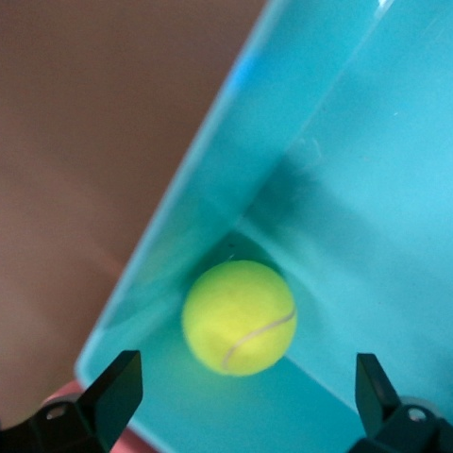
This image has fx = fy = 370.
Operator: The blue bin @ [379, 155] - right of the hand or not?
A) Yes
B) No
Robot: A) Yes
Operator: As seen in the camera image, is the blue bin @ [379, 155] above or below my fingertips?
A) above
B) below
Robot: A) above
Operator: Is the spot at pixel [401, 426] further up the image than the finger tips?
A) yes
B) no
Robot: B) no
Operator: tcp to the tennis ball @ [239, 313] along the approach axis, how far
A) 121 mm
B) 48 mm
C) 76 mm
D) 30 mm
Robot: B) 48 mm
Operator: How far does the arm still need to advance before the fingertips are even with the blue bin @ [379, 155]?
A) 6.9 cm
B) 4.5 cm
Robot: A) 6.9 cm
